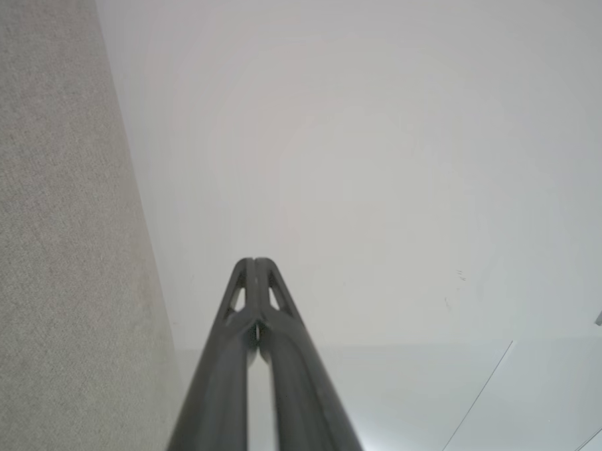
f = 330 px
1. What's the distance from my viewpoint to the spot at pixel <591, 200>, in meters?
around 0.614 meters
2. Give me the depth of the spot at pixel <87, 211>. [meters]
around 0.233 meters
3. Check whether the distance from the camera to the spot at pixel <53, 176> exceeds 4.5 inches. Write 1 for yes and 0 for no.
1
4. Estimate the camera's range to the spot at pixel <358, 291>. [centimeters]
around 73.3 centimeters
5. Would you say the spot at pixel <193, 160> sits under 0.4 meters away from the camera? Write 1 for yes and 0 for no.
0
